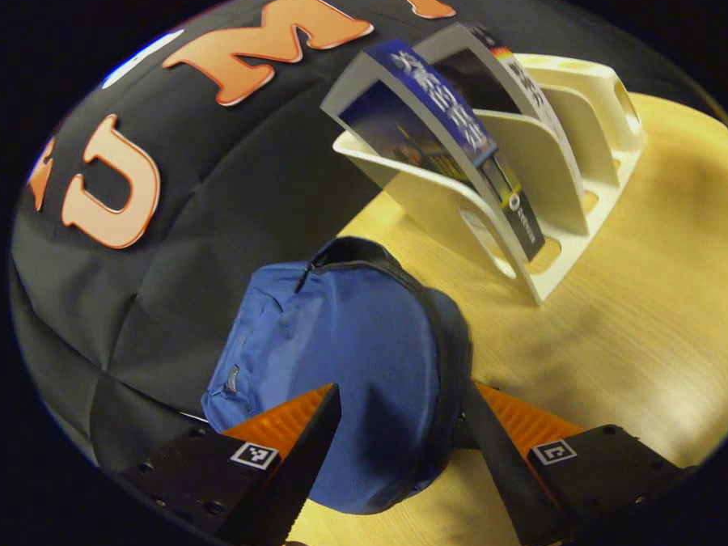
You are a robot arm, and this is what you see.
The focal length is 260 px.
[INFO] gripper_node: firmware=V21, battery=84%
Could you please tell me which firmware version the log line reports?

The log line reports firmware version V21.

how far is the white bookshelf at x=573, y=190 from the point at x=598, y=263 in real life
Roughly is fine. Write numbers in words.

Three inches

what depth is the point at x=294, y=275 at
Roughly is fine. Write numbers in words.

Fourteen inches

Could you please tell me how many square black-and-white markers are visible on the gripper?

There are two square markers on the gripper.

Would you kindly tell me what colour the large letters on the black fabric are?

The large letters are orange.

Measured from the camera, is the white bookshelf at x=573, y=190 farther than the point at x=273, y=205?

No

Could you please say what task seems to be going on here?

The gripper seems to be picking up or moving a small bag on the table.

